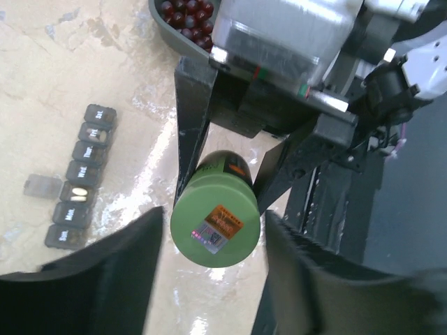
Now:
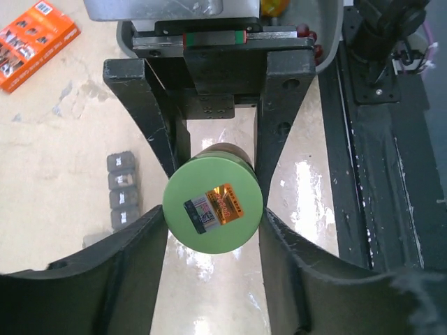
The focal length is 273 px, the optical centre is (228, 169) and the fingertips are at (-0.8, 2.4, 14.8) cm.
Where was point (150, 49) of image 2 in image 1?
[223, 63]
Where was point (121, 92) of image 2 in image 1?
[183, 88]
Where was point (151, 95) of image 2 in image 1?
[207, 102]
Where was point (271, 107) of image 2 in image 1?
[298, 154]
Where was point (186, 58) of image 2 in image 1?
[251, 86]
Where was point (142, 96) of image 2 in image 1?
[199, 99]
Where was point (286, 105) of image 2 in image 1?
[311, 157]
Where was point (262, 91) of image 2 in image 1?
[295, 137]
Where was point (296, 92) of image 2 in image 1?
[326, 152]
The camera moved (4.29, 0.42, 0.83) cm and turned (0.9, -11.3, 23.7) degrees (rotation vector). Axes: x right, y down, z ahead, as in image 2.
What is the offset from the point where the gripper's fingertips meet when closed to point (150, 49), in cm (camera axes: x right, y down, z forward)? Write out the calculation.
In image 1: (223, 63)
Lens distortion: small
Without the rotation = (223, 63) rotated by (-0.9, 11.3, -23.7) degrees = (234, 68)
Disparity in x = 234 - 150 = 84 px
Pixels from centre = 234 - 228 = 6 px
Depth = (focal length × move right - pixels from centre × move ahead) / disparity = (273 × 4.29 - 6 × 0.83) / 84 = (1171.17 - 4.98) / 84 = 1166.19 / 84 = 13.9 cm
Right of the camera = (x - centre x) × depth / focal length = (150 - 228) × 13.9 / 273 = -4.0 cm
Down from the camera = (y - centre y) × depth / focal length = (49 - 169) × 13.9 / 273 = -6.1 cm
From the fingertips = (right, down, depth) - fingertips = (-4.0, -6.1, 13.9) - (-0.8, 2.4, 14.8) = (-3.2, -8.5, -0.9) cm
Would the fingertips close on that exact spot? no
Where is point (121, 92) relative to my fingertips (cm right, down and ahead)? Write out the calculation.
In image 1: (183, 88)
Lens distortion: small
Without the rotation = (183, 88) rotated by (-0.9, 11.3, -23.7) degrees = (209, 108)
Disparity in x = 209 - 121 = 88 px
Pixels from centre = 209 - 228 = -19 px
Depth = (focal length × move right - pixels from centre × move ahead) / disparity = (273 × 4.29 - (-19) × 0.83) / 88 = (1171.17 - (-15.77)) / 88 = 1186.94 / 88 = 13.5 cm
Right of the camera = (x - centre x) × depth / focal length = (121 - 228) × 13.5 / 273 = -5.3 cm
Down from the camera = (y - centre y) × depth / focal length = (92 - 169) × 13.5 / 273 = -3.8 cm
From the fingertips = (right, down, depth) - fingertips = (-5.3, -3.8, 13.5) - (-0.8, 2.4, 14.8) = (-4.5, -6.2, -1.3) cm
Would the fingertips close on that exact spot? no
